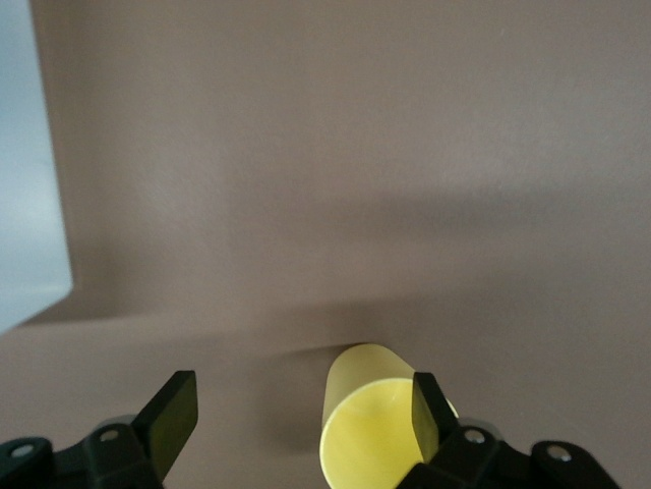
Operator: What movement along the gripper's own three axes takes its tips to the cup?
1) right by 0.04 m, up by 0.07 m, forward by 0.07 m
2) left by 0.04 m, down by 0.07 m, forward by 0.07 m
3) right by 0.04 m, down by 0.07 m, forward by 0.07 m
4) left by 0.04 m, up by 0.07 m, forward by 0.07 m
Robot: 3) right by 0.04 m, down by 0.07 m, forward by 0.07 m
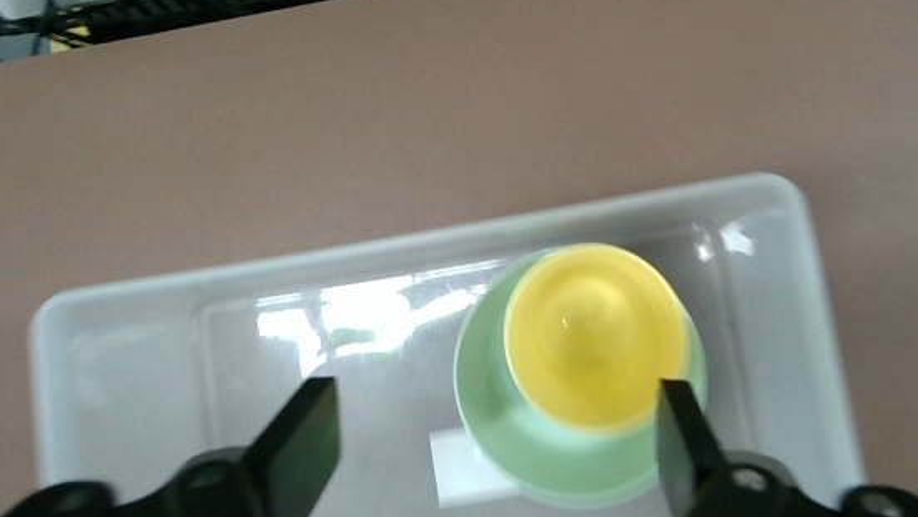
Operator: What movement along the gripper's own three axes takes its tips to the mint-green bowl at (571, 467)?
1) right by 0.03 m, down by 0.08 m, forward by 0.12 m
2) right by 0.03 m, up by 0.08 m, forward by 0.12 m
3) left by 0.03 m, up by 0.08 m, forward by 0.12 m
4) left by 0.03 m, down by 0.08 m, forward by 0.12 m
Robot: 1) right by 0.03 m, down by 0.08 m, forward by 0.12 m
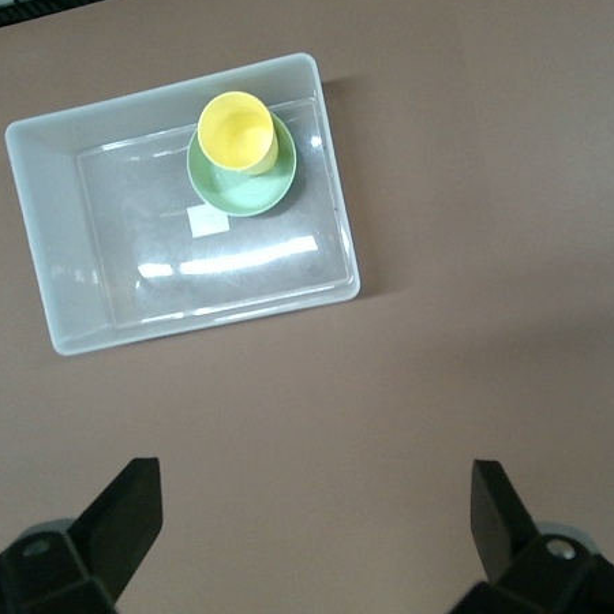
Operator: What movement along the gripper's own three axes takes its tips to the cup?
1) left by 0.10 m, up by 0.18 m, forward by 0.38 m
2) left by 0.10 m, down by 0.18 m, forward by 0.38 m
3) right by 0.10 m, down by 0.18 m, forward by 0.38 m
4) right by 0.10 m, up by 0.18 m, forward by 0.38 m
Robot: 1) left by 0.10 m, up by 0.18 m, forward by 0.38 m
